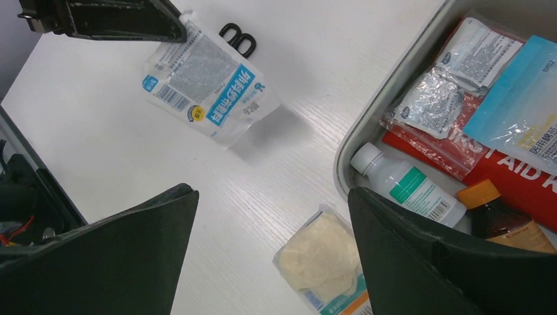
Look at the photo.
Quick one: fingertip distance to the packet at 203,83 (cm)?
Looks like 14.6 centimetres.
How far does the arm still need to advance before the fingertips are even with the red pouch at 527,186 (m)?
0.048 metres in the pointing direction.
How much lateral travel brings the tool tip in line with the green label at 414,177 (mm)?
I'd say 122 millimetres to the right.
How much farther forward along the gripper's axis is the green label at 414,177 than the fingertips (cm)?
About 6.1 centimetres.
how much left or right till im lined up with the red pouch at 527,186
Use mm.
Probably 209 millimetres to the right.
